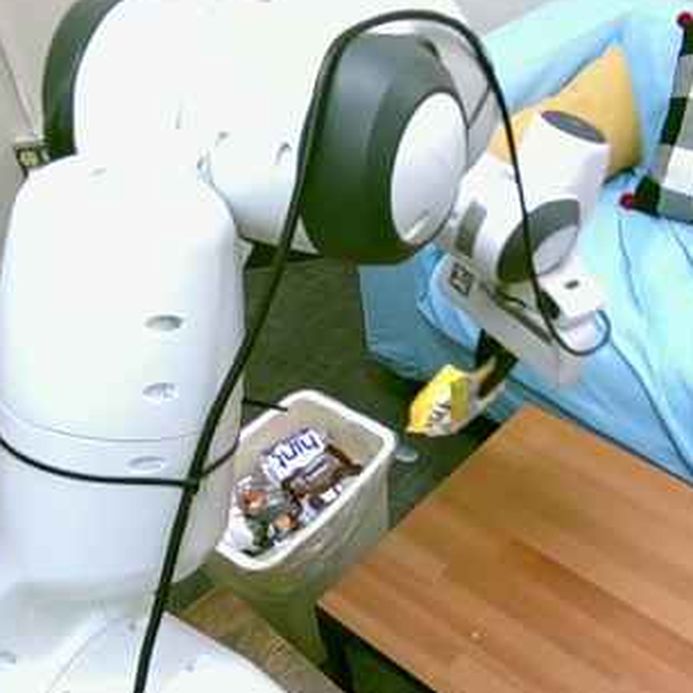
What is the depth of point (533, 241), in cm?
76.9
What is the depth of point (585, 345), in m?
0.918
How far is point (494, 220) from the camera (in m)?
0.766
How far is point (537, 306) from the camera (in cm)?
89.3
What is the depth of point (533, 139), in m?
0.799
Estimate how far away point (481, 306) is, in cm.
97.9
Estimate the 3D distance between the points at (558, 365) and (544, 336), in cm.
3.5
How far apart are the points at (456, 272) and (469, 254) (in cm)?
19.5
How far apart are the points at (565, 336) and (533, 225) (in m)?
0.159
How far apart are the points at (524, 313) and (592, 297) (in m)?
0.077
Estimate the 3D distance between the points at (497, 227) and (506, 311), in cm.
19.4
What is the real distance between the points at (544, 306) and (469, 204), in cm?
15.5
